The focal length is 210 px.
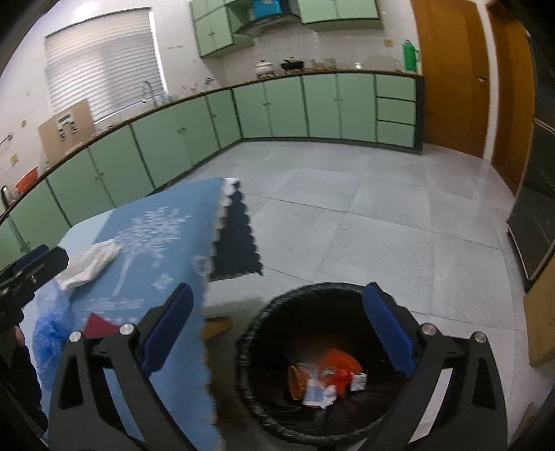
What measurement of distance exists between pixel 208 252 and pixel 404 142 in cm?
201.9

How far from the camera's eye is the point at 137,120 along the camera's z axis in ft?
4.452

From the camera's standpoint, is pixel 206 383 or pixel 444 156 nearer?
pixel 206 383

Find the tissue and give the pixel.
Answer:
(87, 264)

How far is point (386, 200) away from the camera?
1145mm

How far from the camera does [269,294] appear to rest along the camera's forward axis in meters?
0.798

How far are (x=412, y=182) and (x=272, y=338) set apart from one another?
4.571ft

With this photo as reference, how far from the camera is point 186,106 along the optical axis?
1731mm

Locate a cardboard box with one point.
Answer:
(541, 326)

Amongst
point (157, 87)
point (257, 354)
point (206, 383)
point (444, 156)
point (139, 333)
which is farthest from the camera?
point (157, 87)

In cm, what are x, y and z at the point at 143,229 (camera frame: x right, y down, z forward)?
(-25.7, 0.3, 34.4)

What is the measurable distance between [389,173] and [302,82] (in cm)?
124.7

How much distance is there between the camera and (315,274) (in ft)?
2.745

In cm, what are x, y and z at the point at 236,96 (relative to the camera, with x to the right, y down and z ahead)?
(-51.8, -159.1, 219.6)

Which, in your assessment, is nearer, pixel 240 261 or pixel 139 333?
pixel 139 333

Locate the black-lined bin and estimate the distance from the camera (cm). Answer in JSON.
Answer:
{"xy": [264, 323], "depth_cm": 39.8}

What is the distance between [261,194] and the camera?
141.5 centimetres

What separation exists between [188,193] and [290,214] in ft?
2.631

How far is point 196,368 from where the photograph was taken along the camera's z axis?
0.166 meters

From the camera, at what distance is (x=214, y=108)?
2.053 meters
